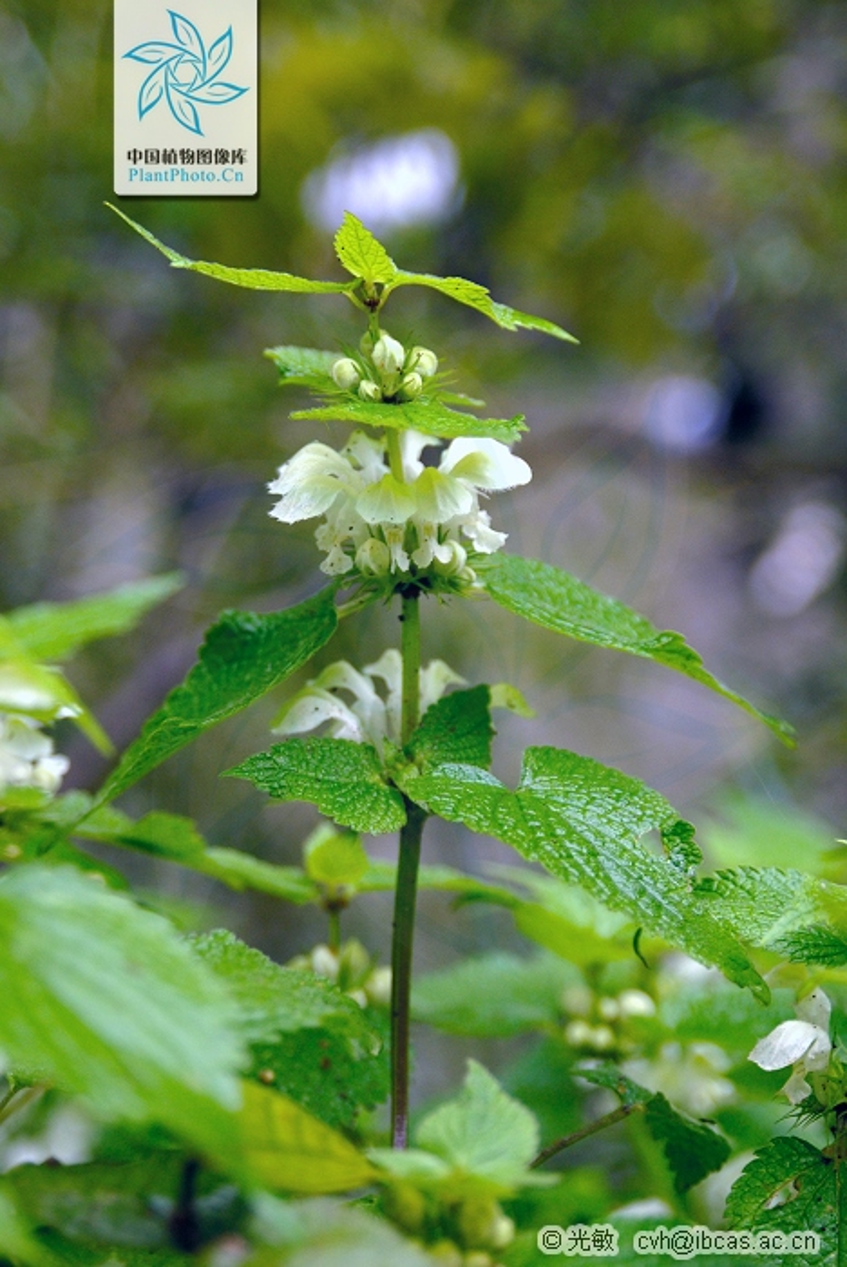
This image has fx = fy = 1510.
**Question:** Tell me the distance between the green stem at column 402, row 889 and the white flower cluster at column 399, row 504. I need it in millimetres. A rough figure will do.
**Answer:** 62 millimeters

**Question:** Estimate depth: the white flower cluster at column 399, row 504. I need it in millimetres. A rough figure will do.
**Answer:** 243 millimeters

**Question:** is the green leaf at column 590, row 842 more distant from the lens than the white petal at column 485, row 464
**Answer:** no

